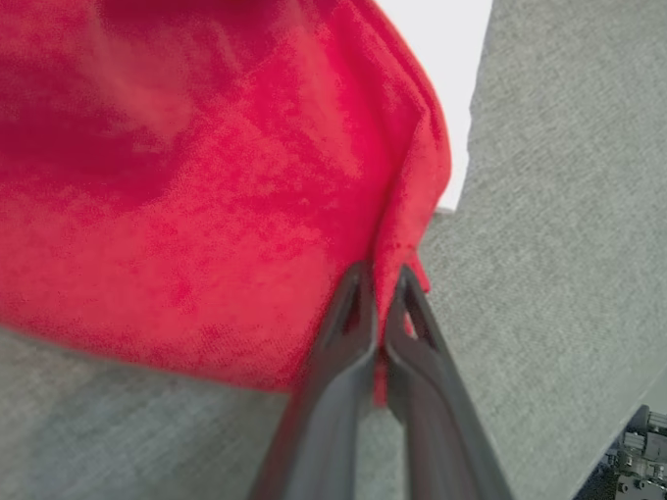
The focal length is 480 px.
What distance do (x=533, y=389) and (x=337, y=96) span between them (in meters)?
0.087

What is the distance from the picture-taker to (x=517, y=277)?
121mm

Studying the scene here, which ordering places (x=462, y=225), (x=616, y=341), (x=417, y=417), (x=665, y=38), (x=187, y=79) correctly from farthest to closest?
(x=665, y=38) > (x=616, y=341) > (x=462, y=225) > (x=187, y=79) > (x=417, y=417)

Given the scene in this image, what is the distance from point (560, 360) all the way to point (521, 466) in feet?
0.097

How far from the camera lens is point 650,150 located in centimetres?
14.9

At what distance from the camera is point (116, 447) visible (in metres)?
0.082

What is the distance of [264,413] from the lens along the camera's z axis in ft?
0.309

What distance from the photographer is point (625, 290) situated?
0.139 metres

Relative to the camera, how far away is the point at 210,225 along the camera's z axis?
0.092 m

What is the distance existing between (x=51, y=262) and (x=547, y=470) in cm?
12.4

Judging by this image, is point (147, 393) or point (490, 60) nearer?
point (147, 393)

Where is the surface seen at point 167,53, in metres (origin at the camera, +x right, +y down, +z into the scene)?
(-0.030, -0.036, 0.090)

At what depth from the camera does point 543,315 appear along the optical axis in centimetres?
12.3

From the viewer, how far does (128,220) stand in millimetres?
87

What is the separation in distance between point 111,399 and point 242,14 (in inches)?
2.96

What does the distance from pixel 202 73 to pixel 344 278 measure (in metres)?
0.047

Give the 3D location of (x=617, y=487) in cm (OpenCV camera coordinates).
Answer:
(20.8, 17.5, 33.2)

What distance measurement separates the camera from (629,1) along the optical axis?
15.4 centimetres

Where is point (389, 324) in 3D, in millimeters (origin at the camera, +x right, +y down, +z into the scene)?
(10, 13, 84)

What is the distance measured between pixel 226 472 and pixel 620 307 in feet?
0.391

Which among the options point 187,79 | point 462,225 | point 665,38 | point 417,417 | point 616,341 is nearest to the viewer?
point 417,417

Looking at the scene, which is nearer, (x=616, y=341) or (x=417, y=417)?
(x=417, y=417)
